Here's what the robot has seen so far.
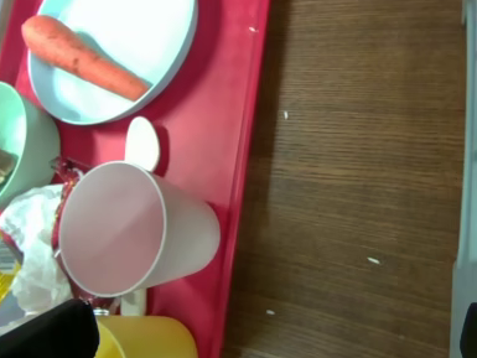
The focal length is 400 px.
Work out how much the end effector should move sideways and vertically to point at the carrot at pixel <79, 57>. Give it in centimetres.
Left: 16.8 cm and up: 2.0 cm
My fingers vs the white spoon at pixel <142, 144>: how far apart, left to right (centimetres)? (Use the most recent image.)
Left: 10.9 cm
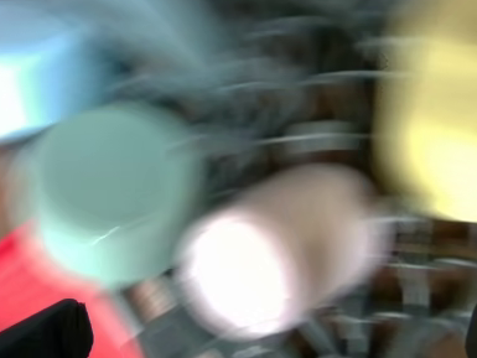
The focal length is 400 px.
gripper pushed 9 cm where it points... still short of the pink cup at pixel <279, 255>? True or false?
False
